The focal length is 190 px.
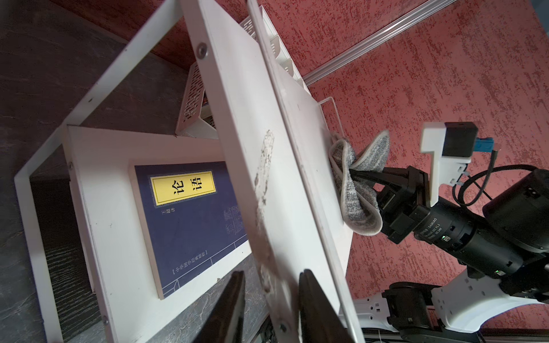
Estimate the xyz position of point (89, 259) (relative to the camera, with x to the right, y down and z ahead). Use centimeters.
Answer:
(-15.7, 7.2, 16.5)

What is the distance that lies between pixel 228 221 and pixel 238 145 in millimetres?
230

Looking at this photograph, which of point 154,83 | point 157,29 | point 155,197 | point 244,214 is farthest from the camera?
point 154,83

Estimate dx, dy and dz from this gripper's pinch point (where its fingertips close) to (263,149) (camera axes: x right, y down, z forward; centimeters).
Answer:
(-0.5, -6.0, 0.6)

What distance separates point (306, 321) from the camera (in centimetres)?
7.3

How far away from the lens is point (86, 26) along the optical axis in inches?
14.92

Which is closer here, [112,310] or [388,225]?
[112,310]

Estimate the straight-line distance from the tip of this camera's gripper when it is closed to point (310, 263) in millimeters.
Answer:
24

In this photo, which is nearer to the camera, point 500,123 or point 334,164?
point 334,164

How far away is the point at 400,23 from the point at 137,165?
92.1 cm

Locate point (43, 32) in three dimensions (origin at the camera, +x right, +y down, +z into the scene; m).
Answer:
(-0.379, -0.215, 0.319)

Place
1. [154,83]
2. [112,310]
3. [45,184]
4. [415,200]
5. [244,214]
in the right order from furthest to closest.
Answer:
[154,83] → [45,184] → [415,200] → [112,310] → [244,214]

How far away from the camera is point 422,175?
277mm

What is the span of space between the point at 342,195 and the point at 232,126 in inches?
7.75

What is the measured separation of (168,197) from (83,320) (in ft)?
0.706

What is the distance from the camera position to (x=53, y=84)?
309mm

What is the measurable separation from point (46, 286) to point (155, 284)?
0.174m

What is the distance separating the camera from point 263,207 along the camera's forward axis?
0.281 ft

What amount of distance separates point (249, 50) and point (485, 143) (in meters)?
0.259

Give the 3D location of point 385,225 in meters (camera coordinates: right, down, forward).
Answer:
(0.152, 0.069, 0.260)

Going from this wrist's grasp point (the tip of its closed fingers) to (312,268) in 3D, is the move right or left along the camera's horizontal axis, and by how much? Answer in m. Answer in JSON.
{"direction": "right", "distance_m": 0.023}

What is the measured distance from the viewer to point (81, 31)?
1.207 feet

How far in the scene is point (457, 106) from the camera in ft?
2.130

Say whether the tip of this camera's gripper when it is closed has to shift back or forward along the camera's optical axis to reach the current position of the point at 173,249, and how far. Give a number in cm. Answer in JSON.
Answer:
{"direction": "forward", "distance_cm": 11.6}

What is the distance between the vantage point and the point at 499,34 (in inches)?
23.71

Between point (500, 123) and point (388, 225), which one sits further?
point (500, 123)

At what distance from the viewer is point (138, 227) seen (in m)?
0.195
